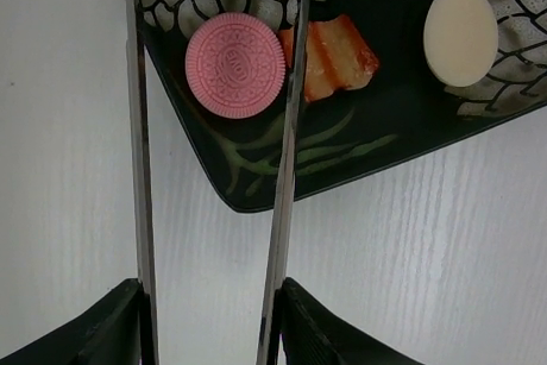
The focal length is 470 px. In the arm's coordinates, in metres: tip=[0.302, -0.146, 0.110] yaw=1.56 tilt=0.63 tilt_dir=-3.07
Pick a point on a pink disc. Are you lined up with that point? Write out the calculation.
Pink disc: at (236, 56)
Going straight down, the gripper lands at: (222, 223)
Gap right in the picture ≈ 0.006 m
Gap up in the picture ≈ 0.079 m
Picture right, in the arm's axes = (cos(yaw), sin(yaw)) = (cos(1.56), sin(1.56)) = (0.011, 1.000)
Picture up, in the arm's axes = (-sin(yaw), cos(yaw)) = (-1.000, 0.011)
Move = gap right * picture right + gap up * picture up = 0.006 * (0.011, 1.000) + 0.079 * (-1.000, 0.011) = (-0.079, 0.007) m
New position = tip + move = (0.302, -0.146) + (-0.079, 0.007) = (0.223, -0.139) m
Distance to move = sqrt((-0.079)^2 + 0.007^2) = 0.079 m
Lined up (within 0.02 m)? 0.079 >= 0.02, so no
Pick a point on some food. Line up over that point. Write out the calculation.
Food: at (459, 26)
Going straight down, the gripper lands at: (222, 223)
Gap right in the picture ≈ 0.097 m
Gap up in the picture ≈ 0.089 m
Picture right, in the arm's axes = (cos(yaw), sin(yaw)) = (cos(1.56), sin(1.56)) = (0.011, 1.000)
Picture up, in the arm's axes = (-sin(yaw), cos(yaw)) = (-1.000, 0.011)
Move = gap right * picture right + gap up * picture up = 0.097 * (0.011, 1.000) + 0.089 * (-1.000, 0.011) = (-0.088, 0.098) m
New position = tip + move = (0.302, -0.146) + (-0.088, 0.098) = (0.214, -0.048) m
Distance to move = sqrt((-0.088)^2 + 0.098^2) = 0.132 m
Lined up before the move (within 0.02 m)? 0.132 >= 0.02, so no
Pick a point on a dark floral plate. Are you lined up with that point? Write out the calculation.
Dark floral plate: at (375, 127)
Going straight down, the gripper lands at: (222, 223)
Gap right in the picture ≈ 0.068 m
Gap up in the picture ≈ 0.050 m
Picture right, in the arm's axes = (cos(yaw), sin(yaw)) = (cos(1.56), sin(1.56)) = (0.011, 1.000)
Picture up, in the arm's axes = (-sin(yaw), cos(yaw)) = (-1.000, 0.011)
Move = gap right * picture right + gap up * picture up = 0.068 * (0.011, 1.000) + 0.050 * (-1.000, 0.011) = (-0.049, 0.069) m
New position = tip + move = (0.302, -0.146) + (-0.049, 0.069) = (0.253, -0.077) m
Distance to move = sqrt((-0.049)^2 + 0.069^2) = 0.085 m
Lined up (within 0.02 m)? 0.085 >= 0.02, so no
